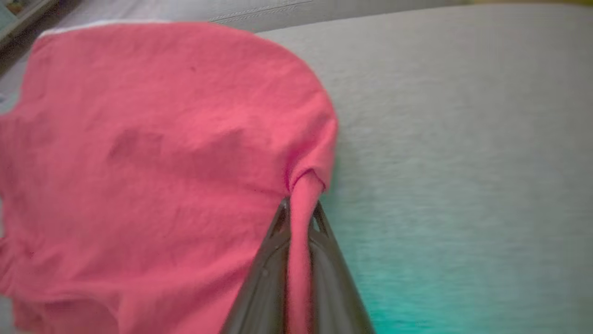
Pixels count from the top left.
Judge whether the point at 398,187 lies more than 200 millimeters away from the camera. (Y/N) N
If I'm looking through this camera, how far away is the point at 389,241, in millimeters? 107 millimeters
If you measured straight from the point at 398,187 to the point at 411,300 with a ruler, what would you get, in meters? 0.054 meters
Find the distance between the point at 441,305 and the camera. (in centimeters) 9.2 centimeters
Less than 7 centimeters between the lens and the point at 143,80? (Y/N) N
